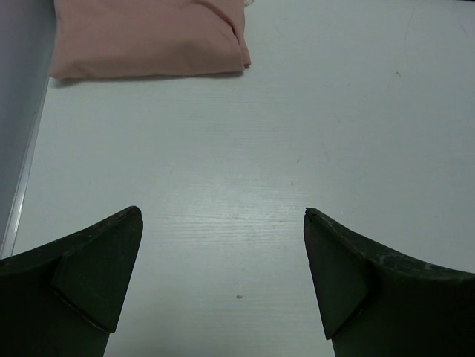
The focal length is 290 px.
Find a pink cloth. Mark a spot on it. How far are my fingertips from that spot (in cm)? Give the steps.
Where the fingertips would meet: pixel (221, 214), depth ~ 14.9 cm
Pink cloth: pixel (107, 39), depth ~ 36.6 cm
Forward = object depth - fingertip depth = 36.6 - 14.9 = 21.7 cm
Right of the fingertips ~ -15.2 cm
Down from the fingertips ~ -19.7 cm
Total distance = sqrt(forward**2 + right**2 + down**2) = sqrt(21.7**2 + (-15.2)**2 + (-19.7)**2) = 33.0 cm
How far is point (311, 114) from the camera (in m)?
0.411
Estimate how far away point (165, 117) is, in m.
0.384
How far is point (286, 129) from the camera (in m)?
0.400
